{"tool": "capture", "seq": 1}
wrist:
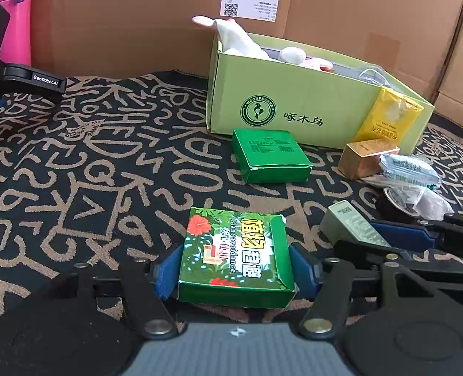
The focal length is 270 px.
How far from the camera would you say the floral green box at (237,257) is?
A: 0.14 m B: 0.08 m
A
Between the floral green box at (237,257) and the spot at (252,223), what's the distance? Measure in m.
0.03 m
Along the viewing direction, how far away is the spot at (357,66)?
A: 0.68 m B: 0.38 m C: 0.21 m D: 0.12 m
B
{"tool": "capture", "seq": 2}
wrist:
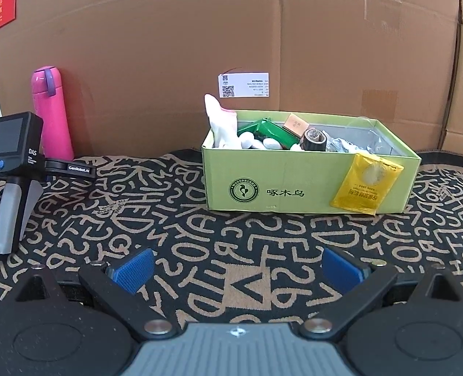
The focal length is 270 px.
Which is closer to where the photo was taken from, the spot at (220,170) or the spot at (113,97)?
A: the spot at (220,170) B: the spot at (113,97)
A
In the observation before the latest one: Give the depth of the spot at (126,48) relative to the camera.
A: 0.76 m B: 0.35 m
B
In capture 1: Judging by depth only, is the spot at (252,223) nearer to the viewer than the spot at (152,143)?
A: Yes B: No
A
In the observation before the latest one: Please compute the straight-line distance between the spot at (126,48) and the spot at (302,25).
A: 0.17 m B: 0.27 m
B
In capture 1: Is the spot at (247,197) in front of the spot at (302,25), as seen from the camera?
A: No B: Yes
B
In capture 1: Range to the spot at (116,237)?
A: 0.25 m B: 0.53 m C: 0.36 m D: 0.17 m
D
